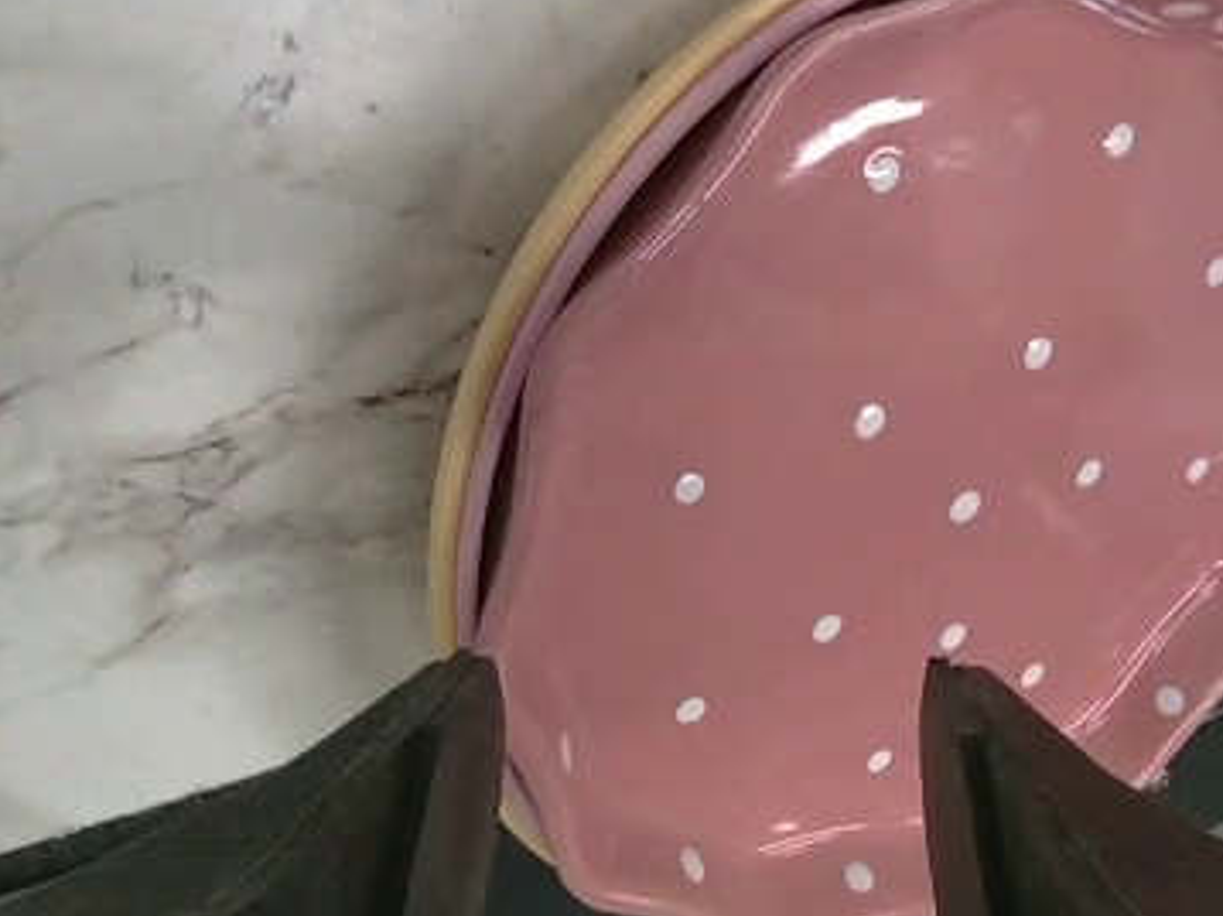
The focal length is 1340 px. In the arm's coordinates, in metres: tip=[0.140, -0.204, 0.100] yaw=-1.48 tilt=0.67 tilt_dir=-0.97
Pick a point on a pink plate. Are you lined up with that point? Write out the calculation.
Pink plate: pixel (999, 353)
Spot straight below the gripper: (484, 473)
Offset right in the picture ≈ 0.096 m
Offset up in the picture ≈ -0.007 m, after correcting for the viewing angle (in raw pixels, the point is above the landing spot)
Picture right, in the arm's axes = (cos(yaw), sin(yaw)) = (cos(-1.48), sin(-1.48)) = (0.091, -0.996)
Picture up, in the arm's axes = (-sin(yaw), cos(yaw)) = (0.996, 0.091)
Move = offset right × picture right + offset up × picture up = 0.096 × (0.091, -0.996) + (-0.007) × (0.996, 0.091) = (0.002, -0.096) m
New position = tip + move = (0.140, -0.204) + (0.002, -0.096) = (0.142, -0.300) m
Distance to move = √(0.002² + (-0.096)²) = 0.096 m
Lined up (within 0.02 m)? 0.096 ≥ 0.02, so no
